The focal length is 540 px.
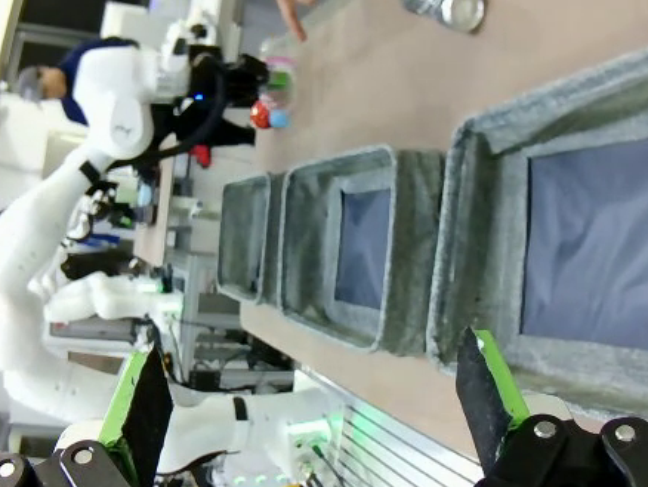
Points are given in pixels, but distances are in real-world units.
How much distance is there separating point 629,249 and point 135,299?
2.307 meters

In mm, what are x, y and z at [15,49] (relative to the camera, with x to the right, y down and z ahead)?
(-3565, -2223, 5274)

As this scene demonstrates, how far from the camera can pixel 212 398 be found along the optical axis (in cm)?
100.8

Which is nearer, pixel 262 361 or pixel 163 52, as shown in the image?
pixel 163 52

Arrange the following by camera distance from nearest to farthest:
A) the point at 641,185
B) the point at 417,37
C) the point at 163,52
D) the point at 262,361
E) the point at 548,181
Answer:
the point at 641,185 → the point at 548,181 → the point at 417,37 → the point at 163,52 → the point at 262,361

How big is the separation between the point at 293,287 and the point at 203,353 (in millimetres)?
1899

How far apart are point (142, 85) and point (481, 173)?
1.810ft

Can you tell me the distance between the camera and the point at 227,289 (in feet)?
3.512

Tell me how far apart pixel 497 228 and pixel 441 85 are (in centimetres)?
20.6

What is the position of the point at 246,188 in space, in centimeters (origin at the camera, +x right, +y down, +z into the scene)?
(-16.0, -11.2, 110.4)

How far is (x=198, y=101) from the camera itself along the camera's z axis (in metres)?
0.876

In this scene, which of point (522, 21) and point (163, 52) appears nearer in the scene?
point (522, 21)

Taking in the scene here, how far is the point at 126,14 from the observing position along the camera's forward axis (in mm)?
4540

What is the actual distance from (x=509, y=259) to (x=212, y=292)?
6.725 feet

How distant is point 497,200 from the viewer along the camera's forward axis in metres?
0.484

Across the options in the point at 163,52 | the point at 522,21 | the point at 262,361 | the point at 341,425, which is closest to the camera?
the point at 522,21

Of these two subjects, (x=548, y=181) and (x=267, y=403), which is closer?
(x=548, y=181)

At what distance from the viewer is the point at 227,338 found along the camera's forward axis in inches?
107.82

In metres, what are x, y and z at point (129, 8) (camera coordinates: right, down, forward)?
(-1.846, -2.240, 4.596)

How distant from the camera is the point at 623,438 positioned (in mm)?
97

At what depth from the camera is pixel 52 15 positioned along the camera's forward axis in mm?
5394

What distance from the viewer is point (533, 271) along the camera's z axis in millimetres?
449

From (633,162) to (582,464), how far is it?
0.334 metres
